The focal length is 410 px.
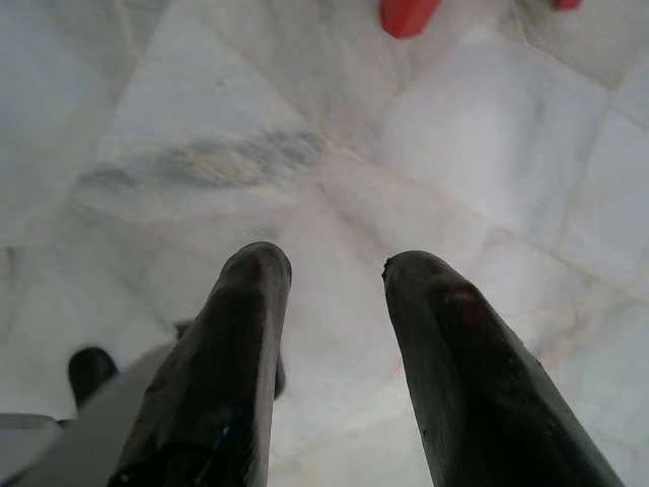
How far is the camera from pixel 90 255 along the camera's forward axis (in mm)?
631

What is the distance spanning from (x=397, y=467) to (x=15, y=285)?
0.668 meters

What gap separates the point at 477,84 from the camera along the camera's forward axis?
0.658m

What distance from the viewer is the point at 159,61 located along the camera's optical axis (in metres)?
0.636

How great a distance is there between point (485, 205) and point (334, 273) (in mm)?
271

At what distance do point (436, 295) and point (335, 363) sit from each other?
0.610m

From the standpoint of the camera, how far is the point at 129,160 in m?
0.633

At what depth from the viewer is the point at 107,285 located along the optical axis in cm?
63.2

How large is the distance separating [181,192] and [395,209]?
339 millimetres

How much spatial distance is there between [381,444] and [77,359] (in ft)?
1.631

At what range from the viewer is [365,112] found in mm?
647

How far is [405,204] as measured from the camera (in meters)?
0.652

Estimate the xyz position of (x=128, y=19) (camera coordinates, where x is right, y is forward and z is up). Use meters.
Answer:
(-0.305, 0.635, 0.342)

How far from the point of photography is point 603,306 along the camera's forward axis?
0.687 meters

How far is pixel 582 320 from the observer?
2.248 ft

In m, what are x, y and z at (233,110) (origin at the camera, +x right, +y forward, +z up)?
(-0.140, 0.639, 0.201)

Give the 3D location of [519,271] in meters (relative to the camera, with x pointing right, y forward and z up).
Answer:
(0.326, 0.673, -0.054)

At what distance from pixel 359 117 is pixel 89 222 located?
1.483ft
